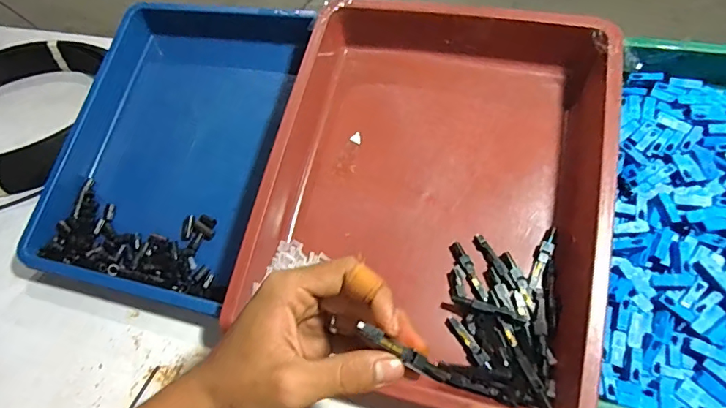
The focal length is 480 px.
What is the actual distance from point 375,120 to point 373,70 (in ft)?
0.19

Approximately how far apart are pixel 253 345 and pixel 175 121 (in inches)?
13.34

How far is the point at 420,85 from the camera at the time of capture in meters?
0.49

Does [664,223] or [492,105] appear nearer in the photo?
[664,223]

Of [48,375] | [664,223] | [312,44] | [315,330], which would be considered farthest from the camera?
[312,44]

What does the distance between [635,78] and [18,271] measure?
61.2 cm

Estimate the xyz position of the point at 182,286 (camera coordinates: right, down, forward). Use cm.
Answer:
(-16.5, 7.5, 41.6)

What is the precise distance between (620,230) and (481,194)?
0.11 meters

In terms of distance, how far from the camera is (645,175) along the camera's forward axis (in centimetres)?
43.4

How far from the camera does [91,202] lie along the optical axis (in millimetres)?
465

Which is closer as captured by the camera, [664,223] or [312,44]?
[664,223]

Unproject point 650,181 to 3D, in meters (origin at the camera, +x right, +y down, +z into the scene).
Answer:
(0.227, -0.017, 0.431)

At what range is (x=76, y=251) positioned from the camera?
0.43m

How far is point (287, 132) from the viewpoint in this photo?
42.4 cm

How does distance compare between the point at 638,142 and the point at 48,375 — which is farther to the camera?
the point at 638,142

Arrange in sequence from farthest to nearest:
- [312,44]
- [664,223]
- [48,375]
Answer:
[312,44]
[664,223]
[48,375]

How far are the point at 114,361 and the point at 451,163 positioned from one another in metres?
0.34

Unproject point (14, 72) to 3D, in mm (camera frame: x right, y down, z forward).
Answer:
(-532, -203, 667)

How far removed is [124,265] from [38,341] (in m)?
0.10

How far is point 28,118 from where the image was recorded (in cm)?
65.6

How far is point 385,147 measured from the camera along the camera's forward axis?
1.547ft

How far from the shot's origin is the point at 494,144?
469mm

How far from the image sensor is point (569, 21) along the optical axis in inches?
18.25
